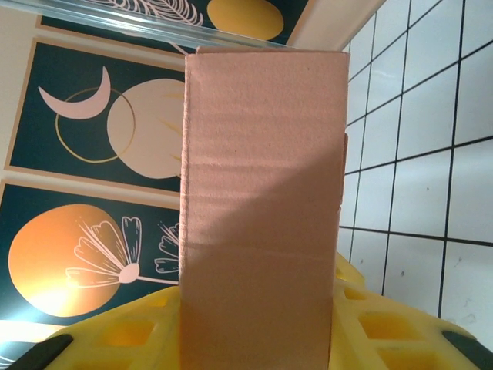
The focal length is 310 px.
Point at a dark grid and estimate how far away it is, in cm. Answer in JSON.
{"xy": [452, 146], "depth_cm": 33.0}
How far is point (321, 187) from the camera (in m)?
0.076
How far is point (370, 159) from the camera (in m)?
0.500
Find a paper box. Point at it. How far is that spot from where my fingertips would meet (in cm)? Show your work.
Where the fingertips would meet: at (253, 300), depth ≈ 9.3 cm
Paper box: at (263, 169), depth ≈ 7.7 cm
Forward = object depth - fingertip depth = 7.7 - 9.3 = -1.6 cm
Right of the fingertips ≈ 0.2 cm
Down from the fingertips ≈ -3.9 cm
Distance = √(forward² + right² + down²) = √((-1.6)² + 0.2² + (-3.9)²) = 4.2 cm
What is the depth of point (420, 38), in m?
0.415
